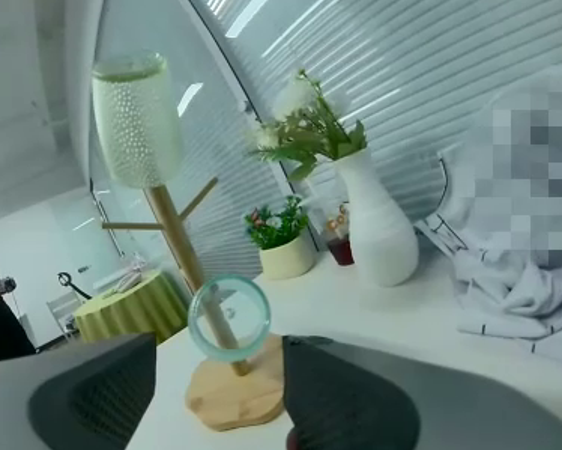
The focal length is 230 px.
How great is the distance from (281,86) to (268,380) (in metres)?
0.578

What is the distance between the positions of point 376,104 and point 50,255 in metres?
4.426

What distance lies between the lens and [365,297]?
34.8cm

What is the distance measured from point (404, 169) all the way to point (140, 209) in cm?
166.0

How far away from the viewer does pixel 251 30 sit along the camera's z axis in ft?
1.539

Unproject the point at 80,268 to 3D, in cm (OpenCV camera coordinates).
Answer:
(-325.6, 76.1, 276.1)

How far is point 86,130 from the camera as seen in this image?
172.1cm

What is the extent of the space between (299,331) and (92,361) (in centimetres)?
31.3

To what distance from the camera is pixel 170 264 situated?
1499mm

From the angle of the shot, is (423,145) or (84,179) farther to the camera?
(84,179)

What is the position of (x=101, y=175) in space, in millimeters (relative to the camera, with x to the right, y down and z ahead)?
(-2051, -599, 2057)

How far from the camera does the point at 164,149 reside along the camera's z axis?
158 mm

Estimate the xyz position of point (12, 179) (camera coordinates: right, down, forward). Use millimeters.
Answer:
(-4437, -804, 2093)

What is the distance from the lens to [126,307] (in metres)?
1.199

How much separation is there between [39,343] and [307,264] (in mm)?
4451

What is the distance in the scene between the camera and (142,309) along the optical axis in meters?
1.269

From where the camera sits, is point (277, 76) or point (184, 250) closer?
point (184, 250)

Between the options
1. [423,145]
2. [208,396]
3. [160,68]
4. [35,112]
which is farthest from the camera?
[35,112]

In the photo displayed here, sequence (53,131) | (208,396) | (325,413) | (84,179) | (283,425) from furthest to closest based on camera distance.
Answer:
(84,179) > (53,131) > (208,396) > (283,425) > (325,413)

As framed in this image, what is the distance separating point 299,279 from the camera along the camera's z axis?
507 millimetres

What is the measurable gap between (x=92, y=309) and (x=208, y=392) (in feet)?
5.186

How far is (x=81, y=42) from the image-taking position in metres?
1.013

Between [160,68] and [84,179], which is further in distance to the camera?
[84,179]
